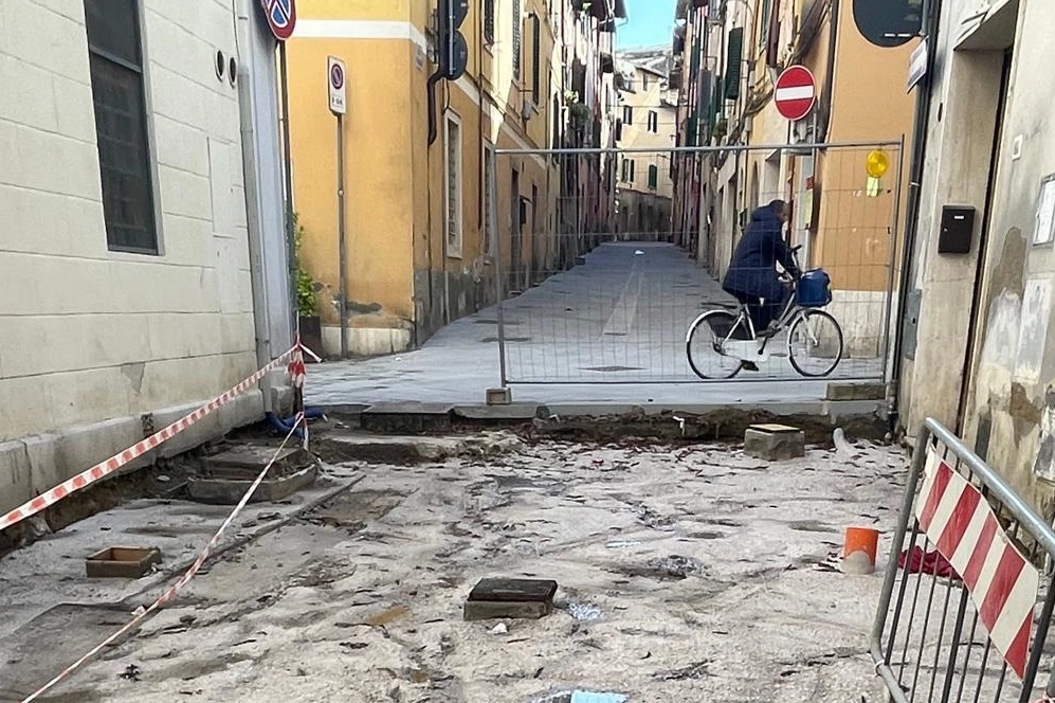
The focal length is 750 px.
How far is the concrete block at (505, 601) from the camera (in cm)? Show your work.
Edges: (465, 599), (554, 596)
Actual size ≈ 34.4 cm
Size in the image = √((554 − 465)² + (599 − 596)²) = 89 px
Distance from the camera = focal length × actual size ÷ size in the image = 750 × 34.4 ÷ 89 = 289.9 cm
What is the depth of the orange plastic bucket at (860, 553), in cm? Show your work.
Edges: (860, 526), (860, 574)
Actual size ≈ 21.6 cm
Size in the image = 574 − 526 = 48 px
Distance from the camera = focal length × actual size ÷ size in the image = 750 × 21.6 ÷ 48 = 337.5 cm
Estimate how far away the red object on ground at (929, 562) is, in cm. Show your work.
Edges: (899, 566), (959, 577)
Actual size ≈ 26.3 cm
Size in the image = √((959 − 899)² + (577 − 566)²) = 61 px
Distance from the camera = focal length × actual size ÷ size in the image = 750 × 26.3 ÷ 61 = 323.4 cm
